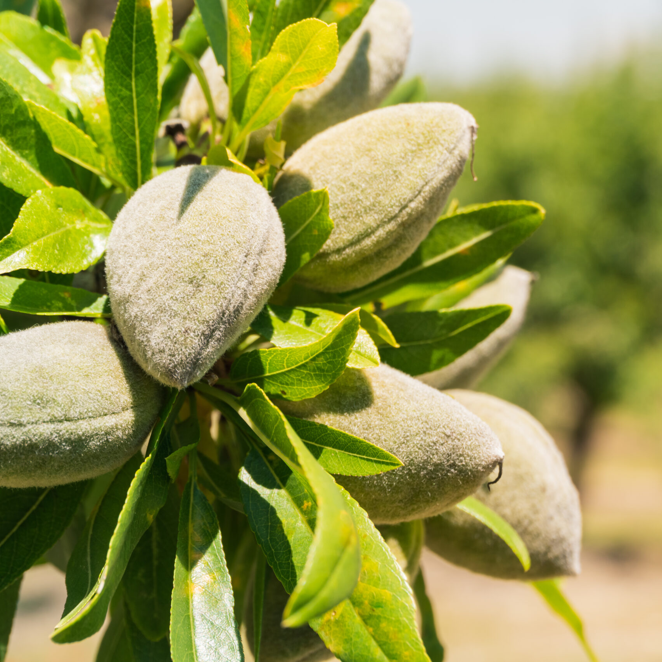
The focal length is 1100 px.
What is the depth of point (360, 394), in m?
0.166
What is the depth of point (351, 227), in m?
0.171
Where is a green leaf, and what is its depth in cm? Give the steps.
Location: (125, 532)
Edges: (71, 641), (178, 393)
Size in the image = √((178 - 71)² + (641 - 393)²) = 270 px
Physical size ≈ 3.6 cm
Distance = focal length × physical size / size in the image = 1100 × 3.6 / 270 = 14.7 cm
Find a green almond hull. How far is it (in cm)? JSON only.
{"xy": [20, 408], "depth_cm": 14.4}
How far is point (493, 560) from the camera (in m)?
0.199
